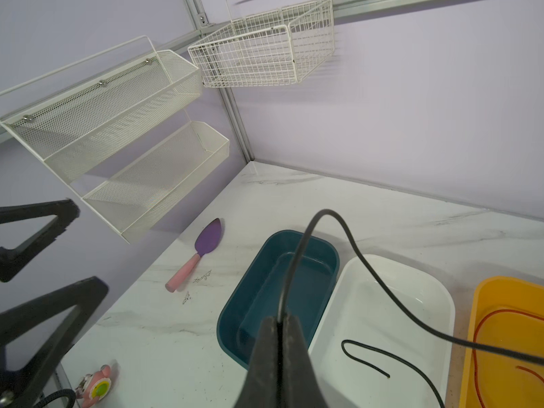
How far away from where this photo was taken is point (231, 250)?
0.596 metres

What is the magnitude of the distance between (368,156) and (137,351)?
67.5cm

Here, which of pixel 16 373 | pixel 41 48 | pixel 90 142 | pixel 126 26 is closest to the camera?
pixel 16 373

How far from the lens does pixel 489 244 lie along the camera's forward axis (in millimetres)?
431

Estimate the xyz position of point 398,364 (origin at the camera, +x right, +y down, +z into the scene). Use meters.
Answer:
(0.193, 0.228, 0.351)

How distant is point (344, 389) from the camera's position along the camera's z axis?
350 mm

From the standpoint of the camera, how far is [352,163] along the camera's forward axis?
25.33 inches

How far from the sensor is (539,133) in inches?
14.72

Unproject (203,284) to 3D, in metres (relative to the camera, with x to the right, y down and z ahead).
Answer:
(-0.161, 0.177, 0.551)

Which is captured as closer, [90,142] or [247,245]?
[90,142]

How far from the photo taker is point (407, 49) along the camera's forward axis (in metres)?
0.404

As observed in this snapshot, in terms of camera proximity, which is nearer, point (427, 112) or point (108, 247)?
point (427, 112)

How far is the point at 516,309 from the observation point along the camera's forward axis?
34.5cm

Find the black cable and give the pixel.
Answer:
(322, 211)

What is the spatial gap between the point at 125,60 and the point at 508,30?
70.2cm

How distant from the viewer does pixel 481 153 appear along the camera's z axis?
0.441 m

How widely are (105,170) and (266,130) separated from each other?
460 mm

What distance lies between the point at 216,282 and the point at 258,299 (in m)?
0.122
